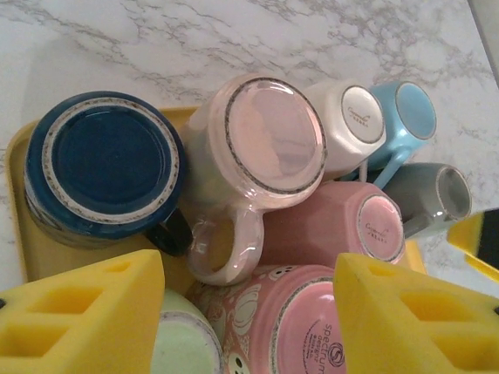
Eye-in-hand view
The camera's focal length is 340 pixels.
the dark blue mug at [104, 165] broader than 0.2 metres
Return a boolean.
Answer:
false
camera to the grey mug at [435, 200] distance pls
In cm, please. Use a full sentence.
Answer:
The distance from the camera to the grey mug at [435, 200] is 29.2 centimetres.
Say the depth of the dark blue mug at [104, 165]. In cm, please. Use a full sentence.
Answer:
The camera sees the dark blue mug at [104, 165] at a depth of 18.1 centimetres.
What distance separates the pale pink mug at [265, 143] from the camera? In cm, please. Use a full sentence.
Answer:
Relative to the camera, the pale pink mug at [265, 143] sits at a depth of 19.6 centimetres.
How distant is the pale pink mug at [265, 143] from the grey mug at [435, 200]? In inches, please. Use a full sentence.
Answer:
The segment joining the grey mug at [435, 200] and the pale pink mug at [265, 143] has a length of 7.3 inches.
